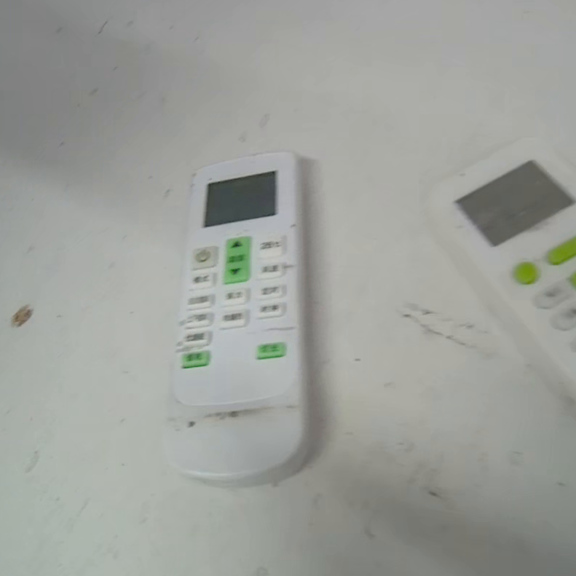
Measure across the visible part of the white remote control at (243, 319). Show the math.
True size ≈ 5.3 cm
Edges: (178, 319), (305, 319)
Size in the image = 305 − 178 = 127 px
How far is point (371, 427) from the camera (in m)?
0.181
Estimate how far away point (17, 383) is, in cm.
22.7
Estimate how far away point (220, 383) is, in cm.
18.6
